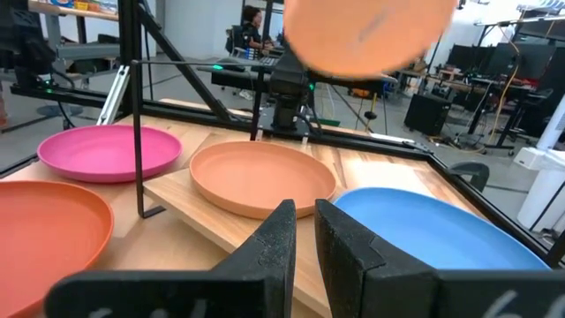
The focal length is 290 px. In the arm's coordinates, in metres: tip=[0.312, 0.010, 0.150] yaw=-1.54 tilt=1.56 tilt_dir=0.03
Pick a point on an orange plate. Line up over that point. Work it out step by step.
Orange plate: pixel (56, 216)
Spot straight below the gripper: below the picture
Offset right in the picture ≈ -0.228 m
Offset up in the picture ≈ 0.164 m
Picture right, in the arm's axes = (cos(yaw), sin(yaw)) = (cos(-1.54), sin(-1.54)) = (0.031, -1.000)
Picture up, in the arm's axes = (-sin(yaw), cos(yaw)) = (1.000, 0.031)
Move = offset right · picture right + offset up · picture up = -0.228 · (0.031, -1.000) + 0.164 · (1.000, 0.031) = (0.157, 0.233) m
New position = tip + move = (0.312, 0.010) + (0.157, 0.233) = (0.469, 0.243) m
Distance to move = √(0.157² + 0.233²) = 0.281 m
Already lined up (within 0.02 m)? 0.281 ≥ 0.02, so no
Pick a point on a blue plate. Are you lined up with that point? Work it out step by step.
Blue plate: pixel (455, 242)
Spot straight below the gripper: below the picture
Offset right in the picture ≈ 0.206 m
Offset up in the picture ≈ 0.169 m
Picture right, in the arm's axes = (cos(yaw), sin(yaw)) = (cos(-1.54), sin(-1.54)) = (0.031, -1.000)
Picture up, in the arm's axes = (-sin(yaw), cos(yaw)) = (1.000, 0.031)
Move = offset right · picture right + offset up · picture up = 0.206 · (0.031, -1.000) + 0.169 · (1.000, 0.031) = (0.175, -0.201) m
New position = tip + move = (0.312, 0.010) + (0.175, -0.201) = (0.487, -0.191) m
Distance to move = √(0.175² + (-0.201)²) = 0.267 m
Lined up (within 0.02 m)? 0.267 ≥ 0.02, so no
